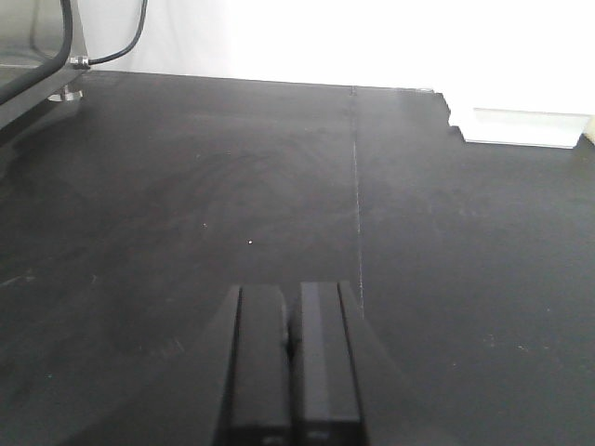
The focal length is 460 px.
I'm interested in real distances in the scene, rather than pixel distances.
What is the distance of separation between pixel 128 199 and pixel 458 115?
1.357ft

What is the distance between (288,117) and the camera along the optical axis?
635 mm

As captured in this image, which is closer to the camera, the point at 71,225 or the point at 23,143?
the point at 71,225

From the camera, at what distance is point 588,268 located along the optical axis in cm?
37.6

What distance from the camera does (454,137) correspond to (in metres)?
0.586

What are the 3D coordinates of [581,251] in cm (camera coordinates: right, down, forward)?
(25.3, 4.1, 39.5)

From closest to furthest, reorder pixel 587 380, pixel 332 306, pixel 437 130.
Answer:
pixel 332 306 → pixel 587 380 → pixel 437 130

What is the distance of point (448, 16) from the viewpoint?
69.2 centimetres

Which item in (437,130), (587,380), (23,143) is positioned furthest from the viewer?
(437,130)

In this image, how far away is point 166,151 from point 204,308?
10.47 inches

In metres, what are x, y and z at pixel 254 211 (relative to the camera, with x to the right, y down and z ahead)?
(-0.031, 0.007, 0.435)

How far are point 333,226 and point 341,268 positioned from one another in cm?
5.9

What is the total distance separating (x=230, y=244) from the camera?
1.277 feet

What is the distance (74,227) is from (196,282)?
0.444 feet

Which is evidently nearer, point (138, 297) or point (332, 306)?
point (332, 306)

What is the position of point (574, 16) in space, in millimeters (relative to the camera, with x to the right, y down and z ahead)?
(421, -276, 672)

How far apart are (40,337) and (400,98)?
580 mm

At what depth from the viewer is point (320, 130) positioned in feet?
1.970

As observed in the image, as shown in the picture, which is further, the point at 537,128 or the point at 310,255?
the point at 537,128

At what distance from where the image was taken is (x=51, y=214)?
1.378ft

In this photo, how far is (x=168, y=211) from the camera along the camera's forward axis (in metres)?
0.430

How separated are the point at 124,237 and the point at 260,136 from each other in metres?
0.245

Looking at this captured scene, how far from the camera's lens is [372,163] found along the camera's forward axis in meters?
0.524
